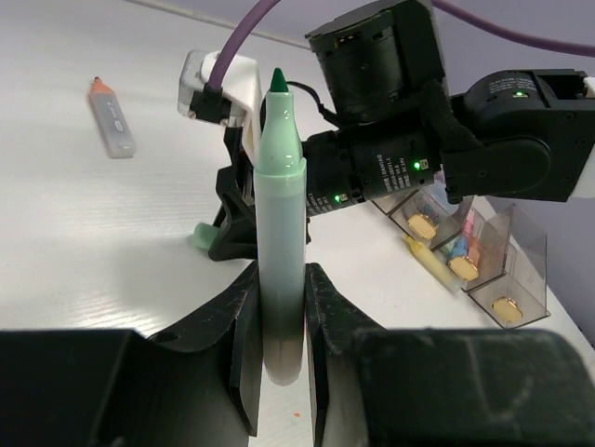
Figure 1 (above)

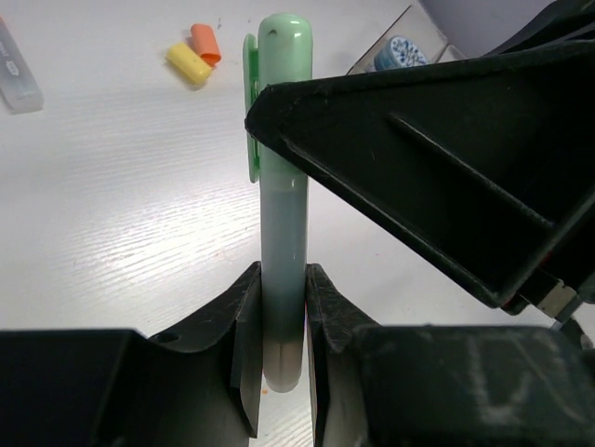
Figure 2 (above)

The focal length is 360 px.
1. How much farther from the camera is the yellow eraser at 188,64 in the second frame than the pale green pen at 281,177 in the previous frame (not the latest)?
25.3 centimetres.
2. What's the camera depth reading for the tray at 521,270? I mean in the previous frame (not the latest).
Around 51.5 centimetres.
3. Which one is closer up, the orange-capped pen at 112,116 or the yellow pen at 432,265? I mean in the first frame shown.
The orange-capped pen.
